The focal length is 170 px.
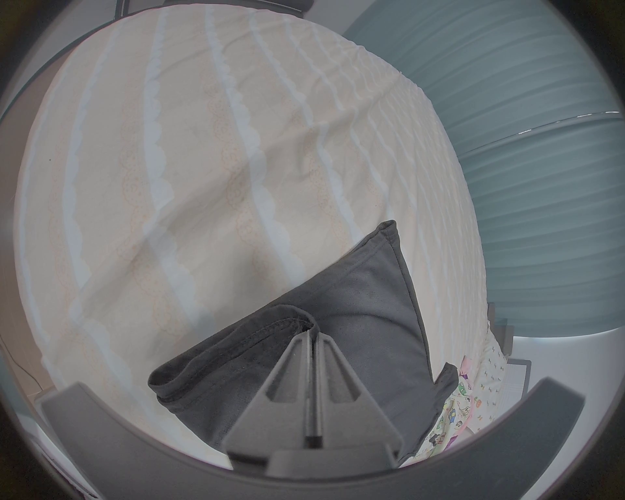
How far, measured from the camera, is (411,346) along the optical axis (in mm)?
204

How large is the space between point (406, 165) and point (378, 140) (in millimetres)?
80

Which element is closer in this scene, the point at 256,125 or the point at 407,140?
the point at 256,125

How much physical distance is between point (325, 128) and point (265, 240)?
0.467 feet

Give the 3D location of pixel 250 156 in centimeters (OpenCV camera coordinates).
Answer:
(-4.8, -7.3, 11.9)

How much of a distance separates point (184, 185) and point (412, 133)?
470mm

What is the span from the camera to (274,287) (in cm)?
12.4

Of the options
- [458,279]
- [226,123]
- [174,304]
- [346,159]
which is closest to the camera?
[174,304]

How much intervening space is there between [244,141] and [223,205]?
0.200 feet

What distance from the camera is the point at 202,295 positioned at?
0.324 feet

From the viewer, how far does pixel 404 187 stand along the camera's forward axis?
239 mm

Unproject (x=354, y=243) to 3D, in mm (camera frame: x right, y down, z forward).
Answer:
(44, -7, 168)

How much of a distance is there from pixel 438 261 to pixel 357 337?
25.6 cm

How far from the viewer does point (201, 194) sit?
0.101 metres

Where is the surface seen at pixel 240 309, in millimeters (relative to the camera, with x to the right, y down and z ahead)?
(-50, 42, 110)

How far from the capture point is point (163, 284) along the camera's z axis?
0.086 m

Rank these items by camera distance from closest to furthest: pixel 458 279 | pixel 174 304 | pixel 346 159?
pixel 174 304
pixel 346 159
pixel 458 279

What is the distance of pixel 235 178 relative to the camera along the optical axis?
0.111 meters

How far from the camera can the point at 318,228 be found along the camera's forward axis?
0.149m

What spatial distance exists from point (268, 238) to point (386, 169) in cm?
20.1

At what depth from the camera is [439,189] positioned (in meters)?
0.352

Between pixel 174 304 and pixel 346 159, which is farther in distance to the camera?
pixel 346 159

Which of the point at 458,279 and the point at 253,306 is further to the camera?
the point at 458,279
